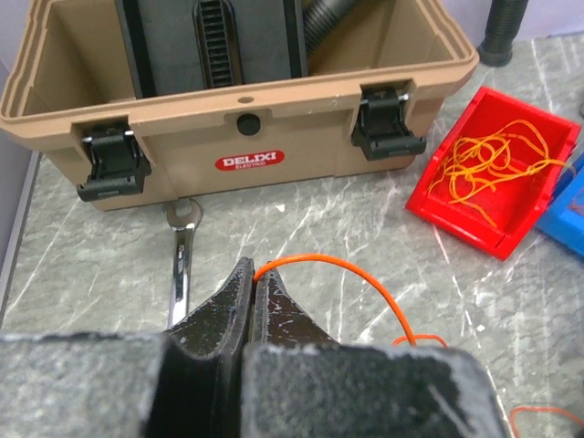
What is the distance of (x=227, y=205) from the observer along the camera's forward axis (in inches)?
19.55

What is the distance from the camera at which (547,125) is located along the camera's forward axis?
18.56 inches

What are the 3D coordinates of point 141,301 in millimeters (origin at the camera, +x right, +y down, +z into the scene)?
(-167, 92, 431)

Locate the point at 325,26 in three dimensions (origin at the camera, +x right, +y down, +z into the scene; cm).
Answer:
(4.0, -23.6, 48.4)

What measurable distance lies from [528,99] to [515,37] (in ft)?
0.467

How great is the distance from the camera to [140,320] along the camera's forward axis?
420 millimetres

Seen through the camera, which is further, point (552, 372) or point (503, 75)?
point (503, 75)

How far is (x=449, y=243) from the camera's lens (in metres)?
0.469

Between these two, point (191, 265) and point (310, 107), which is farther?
point (191, 265)

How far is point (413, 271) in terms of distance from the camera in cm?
45.1

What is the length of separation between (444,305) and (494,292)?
59mm

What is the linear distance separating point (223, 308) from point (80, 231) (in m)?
0.456

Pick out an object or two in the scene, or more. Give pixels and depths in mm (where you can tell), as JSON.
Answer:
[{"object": "orange strand", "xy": [348, 265]}, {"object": "wrench", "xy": [181, 264], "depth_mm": 451}]

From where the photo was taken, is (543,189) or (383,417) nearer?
(383,417)

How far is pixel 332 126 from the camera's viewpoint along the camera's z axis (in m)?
0.417

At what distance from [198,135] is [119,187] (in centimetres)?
9.9

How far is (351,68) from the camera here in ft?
1.968

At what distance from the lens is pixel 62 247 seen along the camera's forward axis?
46.6cm
